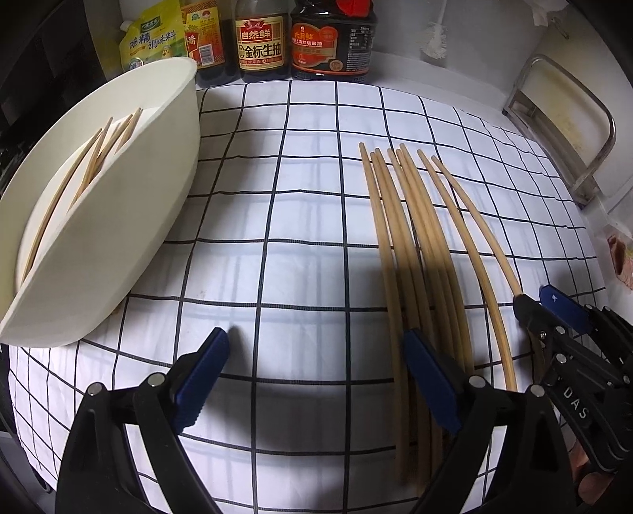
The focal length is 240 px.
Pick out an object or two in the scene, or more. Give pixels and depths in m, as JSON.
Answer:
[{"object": "cream oval plastic basin", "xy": [119, 245], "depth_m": 0.088}]

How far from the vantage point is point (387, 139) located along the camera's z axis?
0.625 ft

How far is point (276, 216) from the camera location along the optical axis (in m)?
0.150

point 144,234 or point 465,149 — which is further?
point 465,149

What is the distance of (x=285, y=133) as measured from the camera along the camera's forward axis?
7.41 inches

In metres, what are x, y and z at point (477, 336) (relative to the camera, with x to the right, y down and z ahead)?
(0.101, 0.044, 0.122)

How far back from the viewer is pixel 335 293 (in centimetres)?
13.1

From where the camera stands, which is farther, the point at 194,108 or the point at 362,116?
the point at 362,116

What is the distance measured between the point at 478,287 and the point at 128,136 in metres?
0.324

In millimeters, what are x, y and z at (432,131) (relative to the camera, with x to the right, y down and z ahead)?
(116, -134, 195)

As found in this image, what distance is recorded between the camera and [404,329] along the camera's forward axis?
4.85 inches

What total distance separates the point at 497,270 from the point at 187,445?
0.229 metres

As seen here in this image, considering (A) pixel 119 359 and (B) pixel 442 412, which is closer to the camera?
(B) pixel 442 412

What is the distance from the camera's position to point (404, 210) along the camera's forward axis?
6.19 inches

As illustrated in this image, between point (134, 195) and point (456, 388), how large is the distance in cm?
15.1

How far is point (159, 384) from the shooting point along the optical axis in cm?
6.4

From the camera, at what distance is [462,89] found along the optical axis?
10.68 inches

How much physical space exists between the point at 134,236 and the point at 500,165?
320 millimetres
